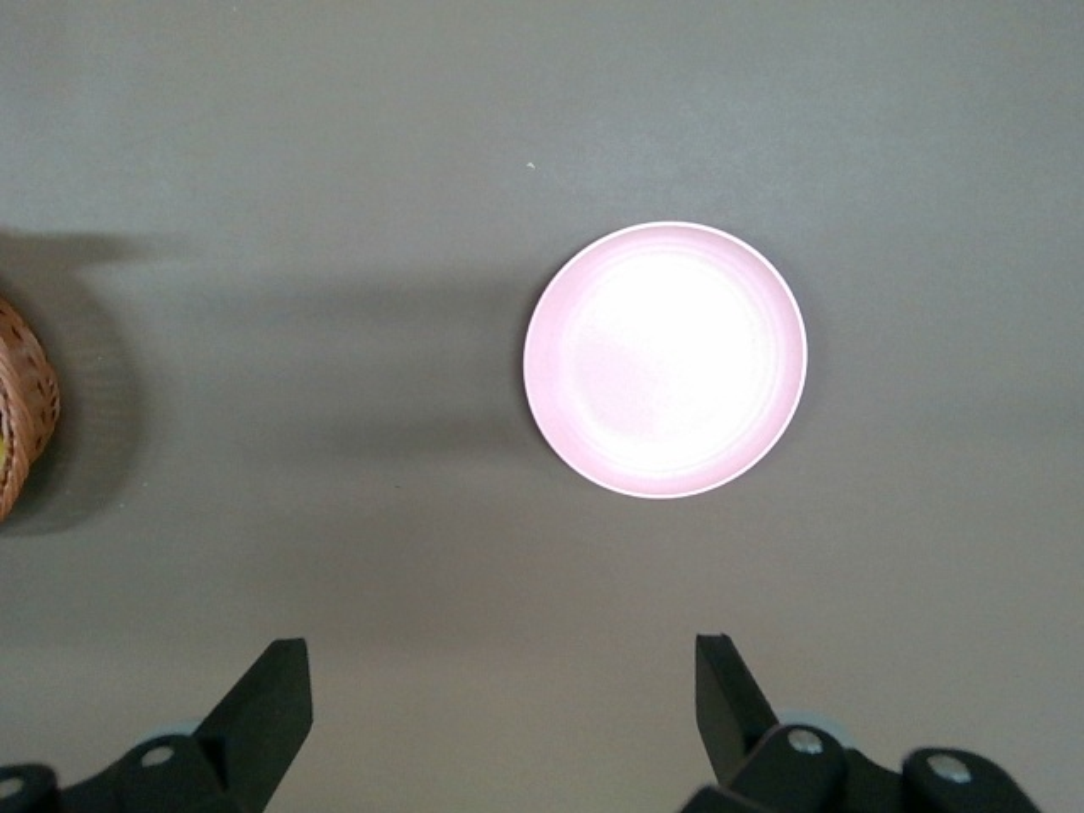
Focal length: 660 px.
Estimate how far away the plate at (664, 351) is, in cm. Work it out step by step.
Real size ≈ 19.7 cm
Edge pixels: (524, 359), (807, 359)
Apparent size = 807 − 524 = 283 px
Depth = focal length × real size / apparent size = 660 × 19.7 / 283 = 45.9 cm
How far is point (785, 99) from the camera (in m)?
0.431
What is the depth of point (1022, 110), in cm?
42.5
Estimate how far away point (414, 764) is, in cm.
58.7
